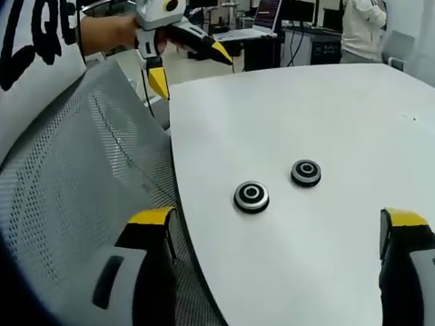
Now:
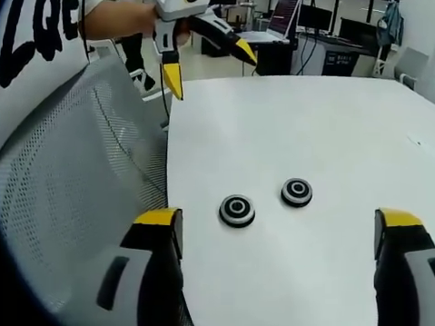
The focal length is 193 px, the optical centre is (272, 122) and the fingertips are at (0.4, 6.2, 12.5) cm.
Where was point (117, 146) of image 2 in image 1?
[120, 152]
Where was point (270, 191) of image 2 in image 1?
[280, 174]
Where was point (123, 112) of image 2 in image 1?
[123, 117]
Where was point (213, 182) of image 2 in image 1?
[223, 173]
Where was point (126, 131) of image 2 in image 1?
[128, 135]
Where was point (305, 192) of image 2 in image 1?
[314, 172]
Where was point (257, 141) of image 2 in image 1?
[259, 130]
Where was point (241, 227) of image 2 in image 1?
[256, 212]
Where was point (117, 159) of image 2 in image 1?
[124, 163]
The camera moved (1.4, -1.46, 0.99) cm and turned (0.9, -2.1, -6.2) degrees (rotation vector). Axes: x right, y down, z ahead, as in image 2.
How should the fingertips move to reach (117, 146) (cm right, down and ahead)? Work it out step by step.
In image 1: (120, 152)
Lens distortion: too large to triangulate
Depth ~ 19.9 cm
Right of the camera ~ -21.1 cm
Down from the camera ~ 3.4 cm
From the fingertips = (right, down, depth) - fingertips = (-21.1, 3.4, 19.9) - (0.4, 6.2, 12.5) = (-21.5, -2.8, 7.4) cm
Would the fingertips close on that exact spot? no
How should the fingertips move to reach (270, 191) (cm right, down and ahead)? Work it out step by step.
In image 1: (280, 174)
Lens distortion: small
Corrected for the turn = (280, 174) rotated by (-0.9, 2.1, 6.2) degrees = (281, 178)
Parallax in y = 178 - 191 = -13 px
Pixels from centre = 178 - 122 = 56 px
Depth = (focal length * move down - pixels from centre * move ahead) / parallax = (193 * (-1.46) - 56 * 0.99) / (-13) = (-281.78 - 55.44) / (-13) = -337.22 / (-13) = 25.9 cm
Right of the camera ~ -0.3 cm
Down from the camera ~ 9.7 cm
From the fingertips = (right, down, depth) - fingertips = (-0.3, 9.7, 25.9) - (0.4, 6.2, 12.5) = (-0.7, 3.5, 13.4) cm
Would the fingertips close on that exact spot? no
